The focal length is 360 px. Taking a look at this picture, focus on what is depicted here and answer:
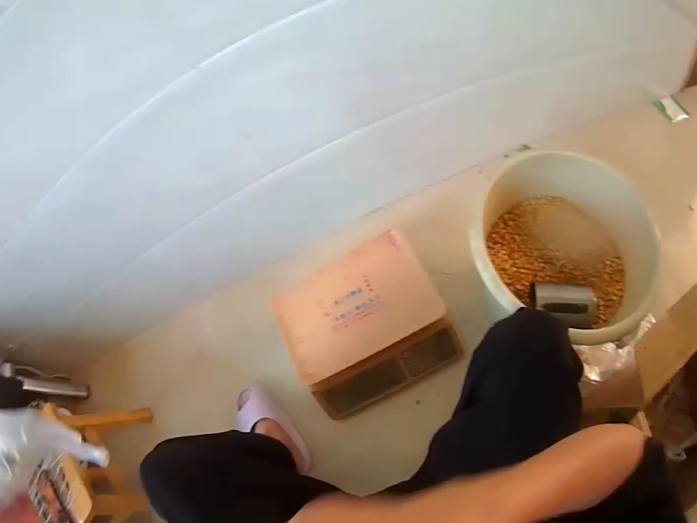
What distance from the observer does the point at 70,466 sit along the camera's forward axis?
47.9 centimetres

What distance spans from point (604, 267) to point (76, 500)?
45.02 inches

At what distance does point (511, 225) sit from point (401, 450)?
0.557 metres

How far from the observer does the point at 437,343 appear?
2.350 ft

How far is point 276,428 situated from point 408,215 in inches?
25.19

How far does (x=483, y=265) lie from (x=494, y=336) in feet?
0.493

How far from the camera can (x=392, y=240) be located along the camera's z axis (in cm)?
76.9

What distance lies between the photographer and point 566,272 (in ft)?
1.990

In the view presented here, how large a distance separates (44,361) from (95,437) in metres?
0.537

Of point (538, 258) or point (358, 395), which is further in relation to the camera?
point (358, 395)

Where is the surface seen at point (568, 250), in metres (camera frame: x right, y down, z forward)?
(0.428, -0.031, 0.608)

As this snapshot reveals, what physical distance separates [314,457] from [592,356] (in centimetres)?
68.2

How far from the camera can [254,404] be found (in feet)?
2.554

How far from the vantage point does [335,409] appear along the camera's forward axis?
74.1 cm

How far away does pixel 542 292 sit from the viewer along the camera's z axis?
52.7 centimetres

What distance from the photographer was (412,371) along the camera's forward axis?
0.725 metres

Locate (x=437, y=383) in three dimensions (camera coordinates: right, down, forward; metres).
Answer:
(0.196, 0.262, 0.733)

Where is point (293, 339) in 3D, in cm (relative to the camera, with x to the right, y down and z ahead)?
(-11.6, 16.5, 74.3)

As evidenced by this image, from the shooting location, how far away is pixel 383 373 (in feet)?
2.377
